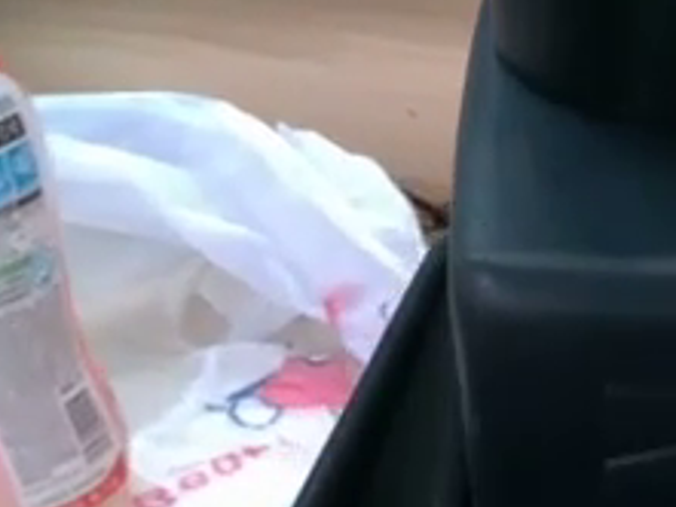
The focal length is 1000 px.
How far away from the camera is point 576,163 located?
67 millimetres

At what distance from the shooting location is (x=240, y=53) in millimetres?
645

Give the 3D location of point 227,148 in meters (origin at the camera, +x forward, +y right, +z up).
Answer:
(0.446, -0.043, 0.044)

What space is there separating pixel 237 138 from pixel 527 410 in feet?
1.269

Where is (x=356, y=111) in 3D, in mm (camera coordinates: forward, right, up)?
(624, 13, 85)

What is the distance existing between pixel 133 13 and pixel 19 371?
38.6 cm

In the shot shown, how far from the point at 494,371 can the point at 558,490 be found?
0.012m

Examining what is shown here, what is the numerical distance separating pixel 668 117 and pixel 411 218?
0.349 meters

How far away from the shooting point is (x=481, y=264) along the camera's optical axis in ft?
0.203

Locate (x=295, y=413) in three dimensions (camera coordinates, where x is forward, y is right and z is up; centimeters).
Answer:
(41.6, -1.6, -6.5)

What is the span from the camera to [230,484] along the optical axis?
1.263 ft

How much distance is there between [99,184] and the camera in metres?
0.445

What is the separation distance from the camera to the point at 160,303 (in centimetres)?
49.1

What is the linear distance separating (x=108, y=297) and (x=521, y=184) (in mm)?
435

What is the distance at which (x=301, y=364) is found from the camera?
1.454 feet

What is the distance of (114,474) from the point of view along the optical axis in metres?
0.358

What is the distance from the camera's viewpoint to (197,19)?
648mm

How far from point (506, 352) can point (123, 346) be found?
43.3 centimetres
